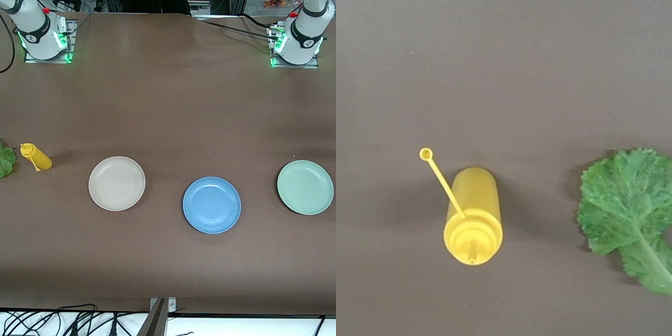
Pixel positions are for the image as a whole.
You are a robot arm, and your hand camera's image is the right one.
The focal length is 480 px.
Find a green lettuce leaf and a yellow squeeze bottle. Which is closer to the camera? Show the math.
Green lettuce leaf: pixel (634, 209), depth ≈ 50.0 cm
Yellow squeeze bottle: pixel (472, 221), depth ≈ 37.6 cm
Compare the depths: 37.6 < 50.0
Closer: yellow squeeze bottle
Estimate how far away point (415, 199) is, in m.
0.526
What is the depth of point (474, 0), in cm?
46.7
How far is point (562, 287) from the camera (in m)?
0.551
